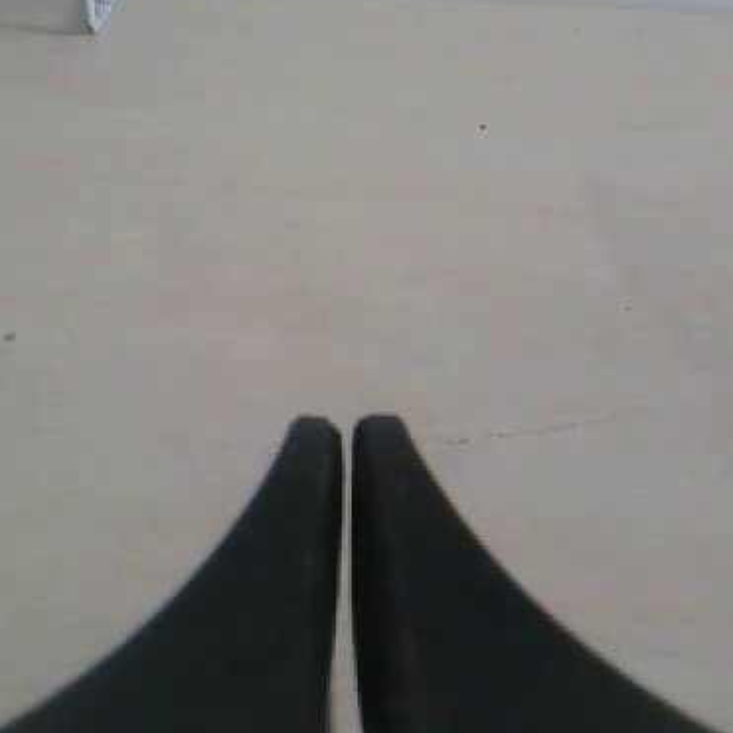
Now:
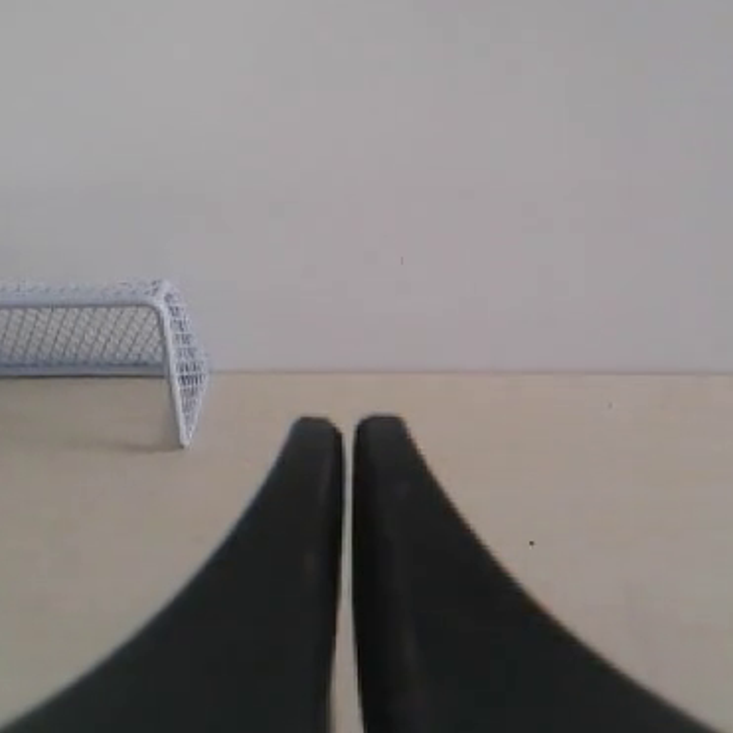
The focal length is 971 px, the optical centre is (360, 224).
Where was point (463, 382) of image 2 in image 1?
[416, 4]
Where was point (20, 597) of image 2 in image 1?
out of view
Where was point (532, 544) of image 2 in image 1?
[484, 131]
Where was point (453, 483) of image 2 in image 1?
[399, 80]
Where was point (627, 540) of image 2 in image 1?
[589, 133]
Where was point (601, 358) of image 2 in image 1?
out of view
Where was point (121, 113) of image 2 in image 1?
out of view
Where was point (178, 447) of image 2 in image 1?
[88, 31]
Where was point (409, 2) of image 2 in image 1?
out of view
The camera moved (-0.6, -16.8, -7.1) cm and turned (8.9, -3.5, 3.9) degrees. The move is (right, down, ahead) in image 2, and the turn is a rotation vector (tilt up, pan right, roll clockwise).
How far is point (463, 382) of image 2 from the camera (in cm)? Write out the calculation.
In image 1: (416, 4)
Lens distortion: small
Without the rotation = (416, 4) rotated by (-8.9, 3.5, -3.9) degrees = (464, 152)
Disparity in y = 152 − 382 = -230 px
Pixels from centre = 152 − 224 = -72 px
Depth = (focal length × move down − pixels from centre × move ahead) / disparity = (971 × (-16.8) − (-72) × (-7.1)) / (-230) = (-16312.8 − 511.2) / (-230) = -16824 / (-230) = 73.1 cm
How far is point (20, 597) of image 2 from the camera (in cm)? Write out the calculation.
In image 1: out of view, so can't triangulate
Estimated depth ≈ 57.4 cm
